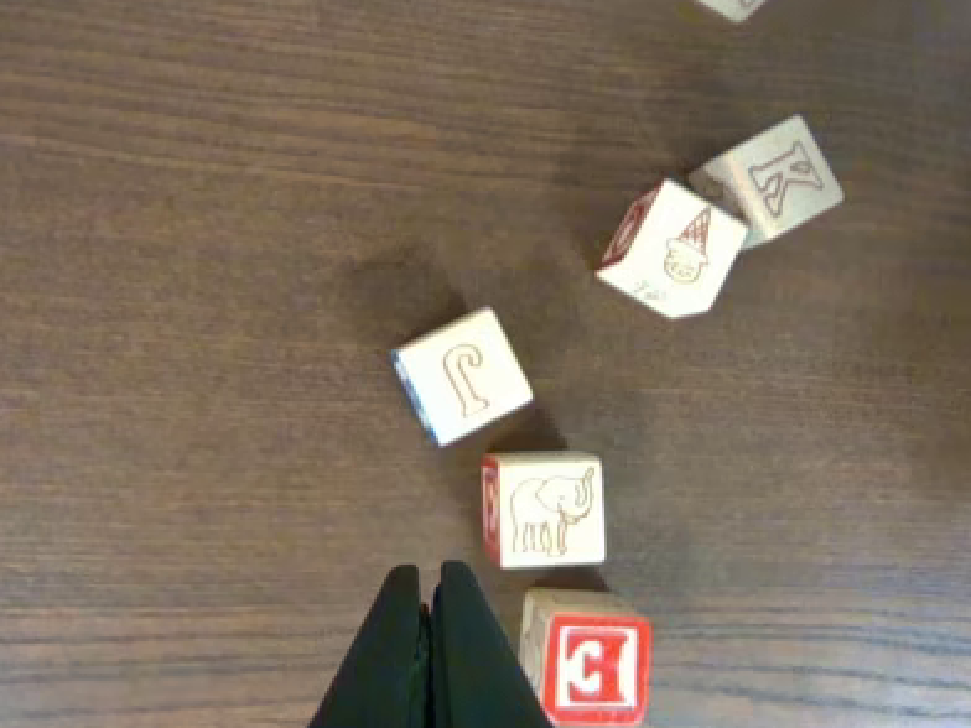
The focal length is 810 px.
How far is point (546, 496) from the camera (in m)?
0.23
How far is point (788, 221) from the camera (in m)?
0.25
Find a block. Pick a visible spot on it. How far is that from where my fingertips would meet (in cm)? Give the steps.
Where the fingertips would meet: pixel (429, 606), depth ≈ 9.5 cm
Block: pixel (461, 372), depth ≈ 23.1 cm
Ahead = object depth - fingertip depth = 23.1 - 9.5 = 13.6 cm
Right of the fingertips ≈ 0.8 cm
Down from the fingertips ≈ -1.9 cm
Total distance = √(ahead² + right² + down²) = √(13.6² + 0.8² + (-1.9)²) = 13.8 cm
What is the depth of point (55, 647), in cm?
23.9
